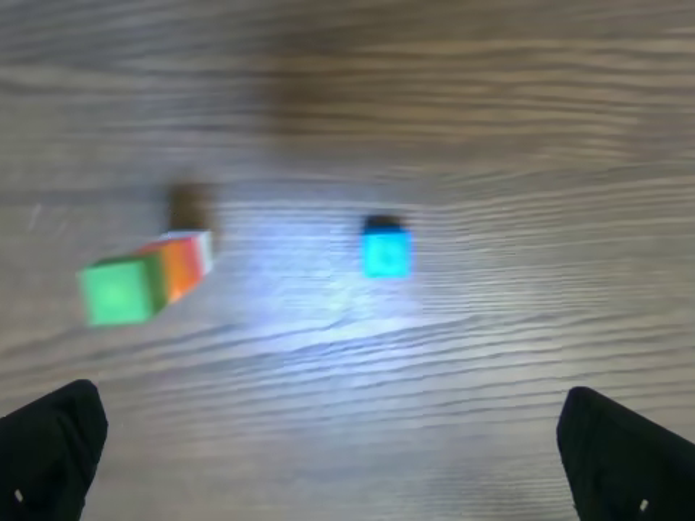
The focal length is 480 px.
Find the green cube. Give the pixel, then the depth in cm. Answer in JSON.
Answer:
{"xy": [116, 290], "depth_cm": 19.5}

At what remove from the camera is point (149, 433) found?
0.323m

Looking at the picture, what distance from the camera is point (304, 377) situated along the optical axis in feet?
1.033

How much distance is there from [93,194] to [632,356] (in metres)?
0.359

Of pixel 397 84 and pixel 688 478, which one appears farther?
pixel 397 84

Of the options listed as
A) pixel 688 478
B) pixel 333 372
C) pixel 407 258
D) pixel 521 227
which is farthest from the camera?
pixel 333 372

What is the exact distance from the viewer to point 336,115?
28.0 cm

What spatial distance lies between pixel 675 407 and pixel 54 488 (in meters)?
0.365

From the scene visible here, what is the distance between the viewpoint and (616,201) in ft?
0.958

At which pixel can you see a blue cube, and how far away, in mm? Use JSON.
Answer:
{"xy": [384, 249], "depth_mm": 270}

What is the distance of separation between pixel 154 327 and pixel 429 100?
8.85 inches

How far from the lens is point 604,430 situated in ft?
0.278

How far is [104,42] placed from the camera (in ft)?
0.892

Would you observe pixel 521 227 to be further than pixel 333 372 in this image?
No

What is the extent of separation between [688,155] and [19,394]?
457 mm

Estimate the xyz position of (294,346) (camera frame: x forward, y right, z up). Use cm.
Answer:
(31.0, -3.5, -5.7)

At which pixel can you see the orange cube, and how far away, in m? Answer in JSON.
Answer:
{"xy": [177, 267], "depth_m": 0.233}

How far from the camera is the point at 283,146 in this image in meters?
0.283

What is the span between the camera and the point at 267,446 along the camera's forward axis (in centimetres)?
32.6

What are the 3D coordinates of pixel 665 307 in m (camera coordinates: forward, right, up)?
(0.306, 0.201, -0.030)
